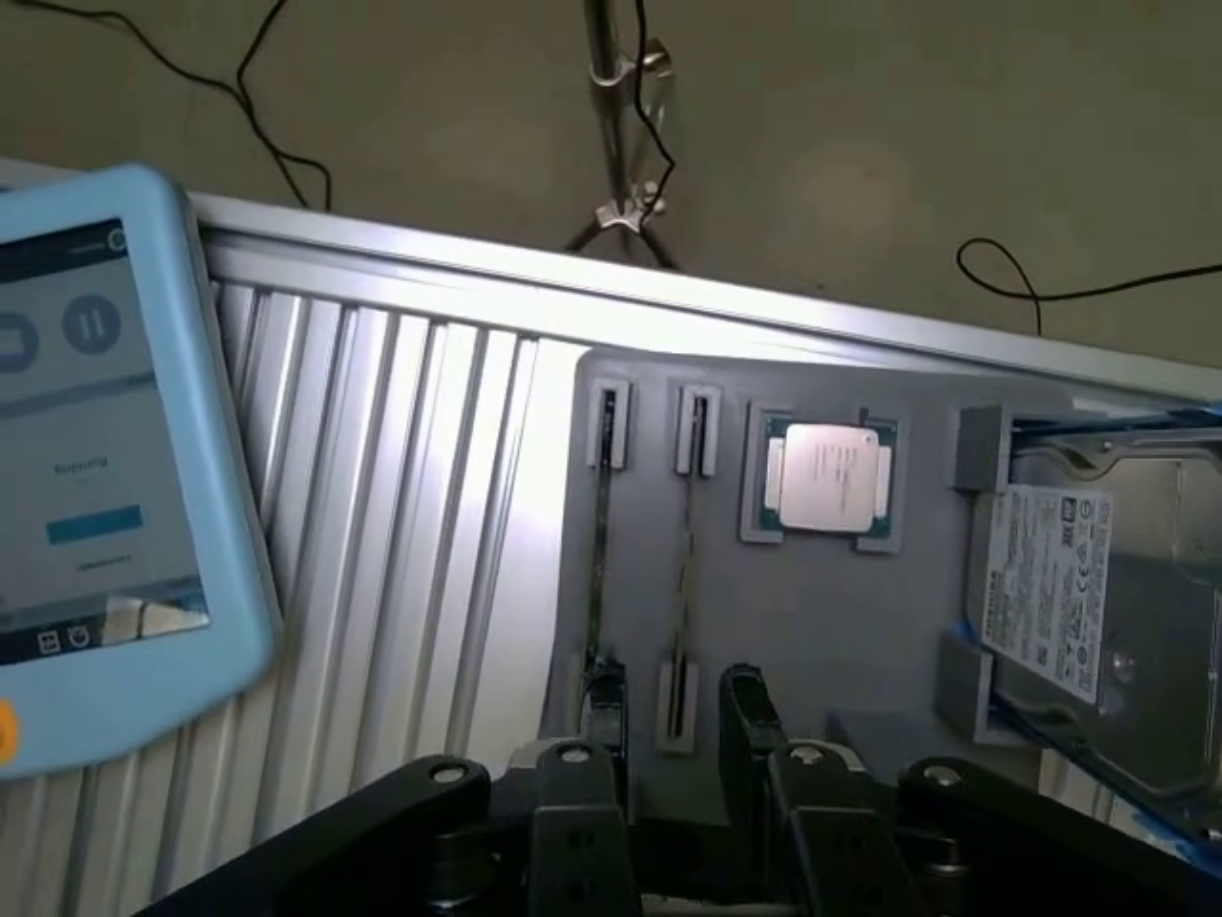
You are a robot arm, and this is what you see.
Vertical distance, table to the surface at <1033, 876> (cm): 23.9
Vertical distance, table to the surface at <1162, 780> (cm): 13.6
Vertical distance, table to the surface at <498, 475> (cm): 0.0
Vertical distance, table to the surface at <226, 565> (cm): 4.1
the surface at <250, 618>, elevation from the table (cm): 3.8
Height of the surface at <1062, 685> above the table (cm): 9.2
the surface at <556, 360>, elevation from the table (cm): 0.0
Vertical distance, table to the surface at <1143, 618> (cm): 12.6
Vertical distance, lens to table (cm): 32.6
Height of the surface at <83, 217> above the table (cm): 4.3
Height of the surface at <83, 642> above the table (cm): 3.8
